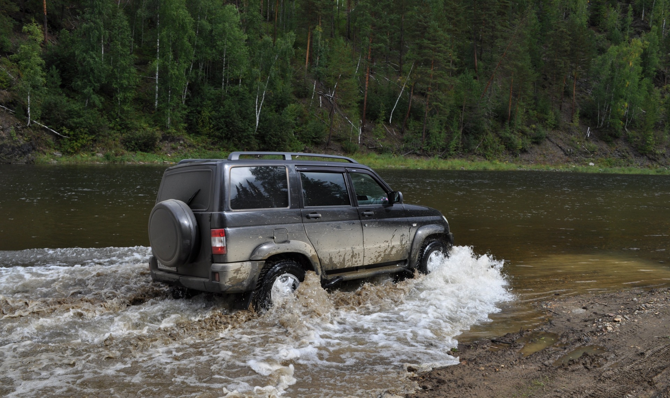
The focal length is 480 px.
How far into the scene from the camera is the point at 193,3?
4894 centimetres

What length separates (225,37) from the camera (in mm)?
47188

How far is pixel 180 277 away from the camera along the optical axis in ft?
19.1

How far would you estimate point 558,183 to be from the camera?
33875 mm

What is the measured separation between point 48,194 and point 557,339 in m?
18.0

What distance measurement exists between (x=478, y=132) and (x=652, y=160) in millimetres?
25614

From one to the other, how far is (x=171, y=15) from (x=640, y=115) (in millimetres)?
66209

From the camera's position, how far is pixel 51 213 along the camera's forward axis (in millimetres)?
13672

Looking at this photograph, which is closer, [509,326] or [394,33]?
[509,326]

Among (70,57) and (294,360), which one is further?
(70,57)

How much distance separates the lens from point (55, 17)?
48.2 meters

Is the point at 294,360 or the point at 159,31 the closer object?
the point at 294,360

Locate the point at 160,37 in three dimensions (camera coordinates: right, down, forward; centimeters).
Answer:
(-1590, -1466, 4381)

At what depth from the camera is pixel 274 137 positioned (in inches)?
1844

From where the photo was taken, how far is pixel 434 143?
56.6 meters

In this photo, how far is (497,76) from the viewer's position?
6488cm

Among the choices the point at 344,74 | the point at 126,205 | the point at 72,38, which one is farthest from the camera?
the point at 344,74

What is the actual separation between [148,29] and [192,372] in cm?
5722

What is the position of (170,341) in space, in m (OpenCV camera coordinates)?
(-1.72, 1.49, 5.01)

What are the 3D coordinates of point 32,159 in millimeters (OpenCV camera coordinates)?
(-21381, -2825, 34031)

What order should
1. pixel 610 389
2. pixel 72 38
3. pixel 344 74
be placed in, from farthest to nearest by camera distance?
pixel 344 74 → pixel 72 38 → pixel 610 389

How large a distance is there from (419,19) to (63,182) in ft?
146

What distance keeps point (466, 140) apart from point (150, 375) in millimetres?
58914
